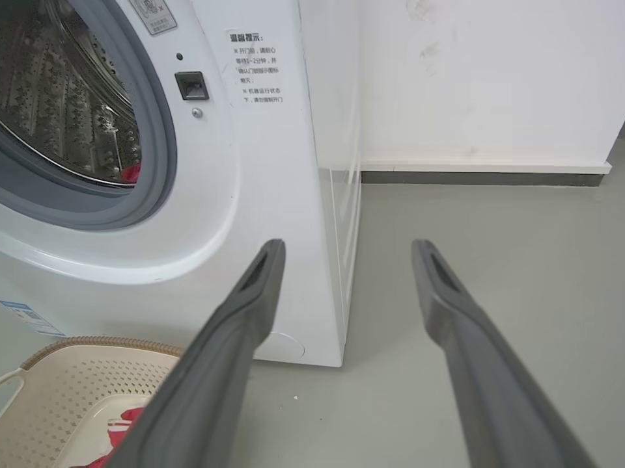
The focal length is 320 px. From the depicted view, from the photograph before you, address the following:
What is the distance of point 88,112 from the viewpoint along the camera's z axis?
2.206ft

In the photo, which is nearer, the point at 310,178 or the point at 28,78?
the point at 310,178

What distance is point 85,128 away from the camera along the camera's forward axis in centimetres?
65.3

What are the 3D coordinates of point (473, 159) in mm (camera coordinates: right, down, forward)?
(449, -210, 850)

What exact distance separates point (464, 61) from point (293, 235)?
0.659 metres

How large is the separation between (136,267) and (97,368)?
8.19 inches

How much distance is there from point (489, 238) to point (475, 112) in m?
0.323

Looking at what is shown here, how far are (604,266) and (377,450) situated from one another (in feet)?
2.033

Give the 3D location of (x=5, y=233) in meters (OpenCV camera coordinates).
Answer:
(-0.422, -0.001, 0.462)

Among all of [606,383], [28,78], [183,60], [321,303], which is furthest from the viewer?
[28,78]

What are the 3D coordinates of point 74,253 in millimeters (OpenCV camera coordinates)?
(-327, 26, 465)

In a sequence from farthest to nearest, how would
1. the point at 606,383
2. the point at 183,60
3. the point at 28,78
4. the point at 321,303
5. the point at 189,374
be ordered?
the point at 28,78 → the point at 606,383 → the point at 321,303 → the point at 183,60 → the point at 189,374

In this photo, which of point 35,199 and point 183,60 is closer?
point 183,60

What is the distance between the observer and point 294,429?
50.2 centimetres

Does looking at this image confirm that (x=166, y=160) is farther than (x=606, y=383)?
No

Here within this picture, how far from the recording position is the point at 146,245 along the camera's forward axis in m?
0.425

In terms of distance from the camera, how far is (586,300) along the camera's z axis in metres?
0.578

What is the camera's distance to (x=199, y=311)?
475mm

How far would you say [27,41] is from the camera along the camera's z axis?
58.1 cm

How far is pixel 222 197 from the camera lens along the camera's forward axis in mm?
339

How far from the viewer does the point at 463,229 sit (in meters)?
0.775

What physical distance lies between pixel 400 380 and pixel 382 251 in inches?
12.18

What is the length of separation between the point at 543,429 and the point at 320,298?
0.358 m
